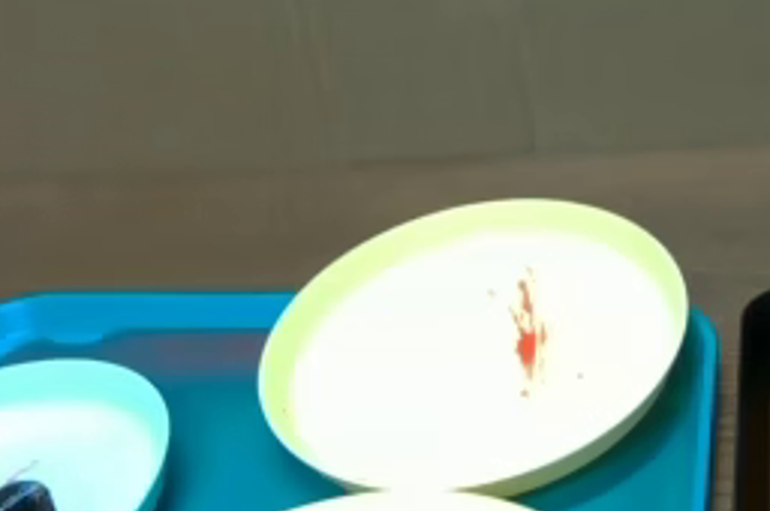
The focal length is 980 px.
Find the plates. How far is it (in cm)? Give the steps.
Location: (473, 341)
Endpoints: (266, 347), (681, 347)
Span in the image = 681 − 266 = 415 px
True span ≈ 18.3 cm
Depth = focal length × true span ÷ span in the image = 980 × 18.3 ÷ 415 = 43.2 cm
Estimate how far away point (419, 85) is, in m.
0.660
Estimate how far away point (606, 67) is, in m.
0.625
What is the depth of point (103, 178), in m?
0.752
